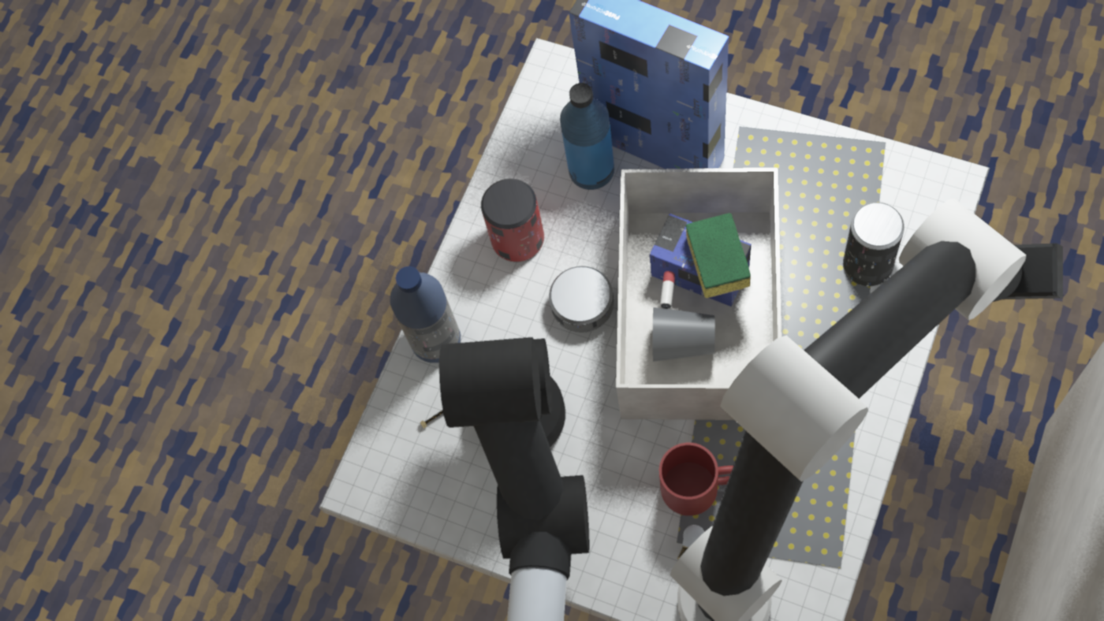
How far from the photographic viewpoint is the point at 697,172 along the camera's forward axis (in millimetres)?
1856

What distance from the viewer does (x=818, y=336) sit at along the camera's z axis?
187.9 cm

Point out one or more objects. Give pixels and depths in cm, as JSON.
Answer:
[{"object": "battery", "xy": [667, 289], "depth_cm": 185.9}, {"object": "can", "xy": [512, 220], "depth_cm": 186.6}]

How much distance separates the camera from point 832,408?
119.9cm

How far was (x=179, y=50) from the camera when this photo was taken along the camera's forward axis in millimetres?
3197

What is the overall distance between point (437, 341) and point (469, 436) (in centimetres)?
13.1

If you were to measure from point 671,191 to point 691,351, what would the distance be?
0.222m

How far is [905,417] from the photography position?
1.827 m

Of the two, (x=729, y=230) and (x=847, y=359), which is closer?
(x=847, y=359)

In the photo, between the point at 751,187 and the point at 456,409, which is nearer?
the point at 456,409

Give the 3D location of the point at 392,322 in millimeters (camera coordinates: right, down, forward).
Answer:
(-320, 25, 2888)

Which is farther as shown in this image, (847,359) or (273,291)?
(273,291)

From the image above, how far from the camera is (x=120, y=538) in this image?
9.069ft

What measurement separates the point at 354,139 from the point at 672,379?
4.592ft

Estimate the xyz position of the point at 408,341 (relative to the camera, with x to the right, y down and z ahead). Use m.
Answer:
(-0.189, 0.041, 1.894)

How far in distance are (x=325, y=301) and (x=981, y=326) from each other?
1295 millimetres

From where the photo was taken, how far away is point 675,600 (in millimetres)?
1764

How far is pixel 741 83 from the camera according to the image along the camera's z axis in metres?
3.028
